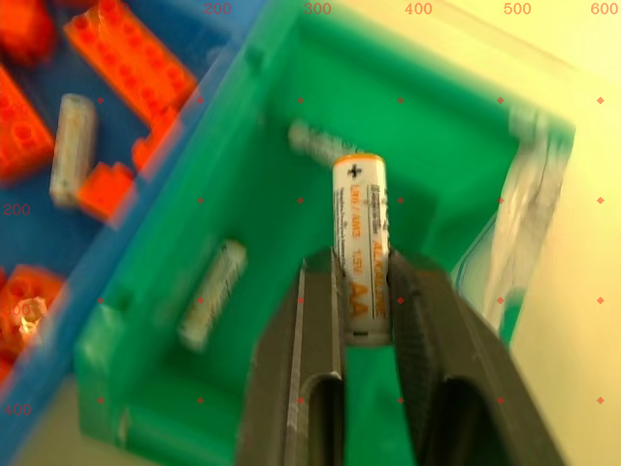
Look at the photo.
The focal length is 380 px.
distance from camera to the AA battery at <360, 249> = 9.0 cm.
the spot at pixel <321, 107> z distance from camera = 16.9 cm.
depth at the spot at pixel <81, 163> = 16.9 cm.
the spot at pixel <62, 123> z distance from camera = 17.2 cm.
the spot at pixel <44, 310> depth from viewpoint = 14.6 cm.
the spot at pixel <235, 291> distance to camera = 17.1 cm.
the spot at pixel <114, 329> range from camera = 10.3 cm.
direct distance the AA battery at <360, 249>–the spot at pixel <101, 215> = 12.2 cm.
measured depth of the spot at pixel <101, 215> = 16.0 cm.
